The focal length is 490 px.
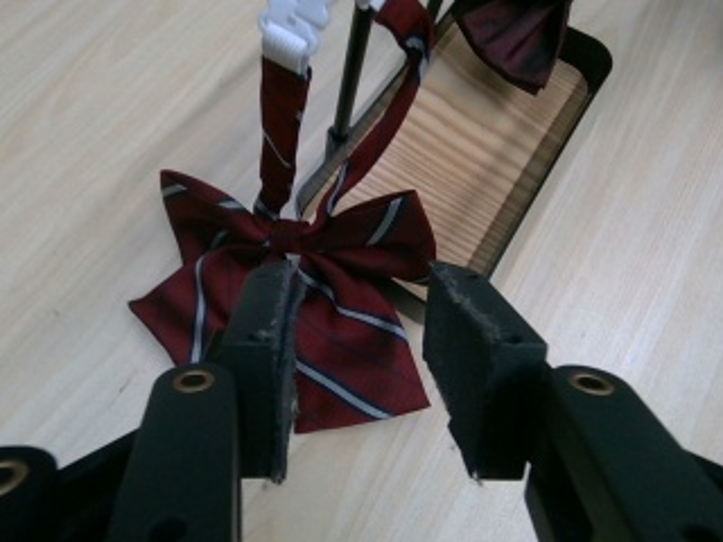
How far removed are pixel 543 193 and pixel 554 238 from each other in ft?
0.09

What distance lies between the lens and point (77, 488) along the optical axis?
0.06 metres

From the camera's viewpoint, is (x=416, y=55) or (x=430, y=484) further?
(x=430, y=484)

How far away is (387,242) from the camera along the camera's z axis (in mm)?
206

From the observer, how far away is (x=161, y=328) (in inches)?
8.99

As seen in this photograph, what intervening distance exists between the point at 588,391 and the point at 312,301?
0.17 metres

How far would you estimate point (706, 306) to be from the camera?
0.28 meters

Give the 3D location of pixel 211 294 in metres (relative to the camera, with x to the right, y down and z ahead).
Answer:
(-0.074, 0.012, 0.235)

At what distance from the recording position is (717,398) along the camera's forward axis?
25.8 cm

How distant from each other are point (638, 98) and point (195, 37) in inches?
11.23

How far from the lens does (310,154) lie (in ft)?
0.93

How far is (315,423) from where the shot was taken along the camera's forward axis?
225mm

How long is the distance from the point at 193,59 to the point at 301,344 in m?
0.20

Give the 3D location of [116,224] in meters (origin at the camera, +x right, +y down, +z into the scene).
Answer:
(-0.133, -0.025, 0.254)

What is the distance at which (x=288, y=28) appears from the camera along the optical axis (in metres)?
0.11

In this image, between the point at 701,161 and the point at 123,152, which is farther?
the point at 701,161

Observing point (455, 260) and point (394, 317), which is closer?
point (394, 317)
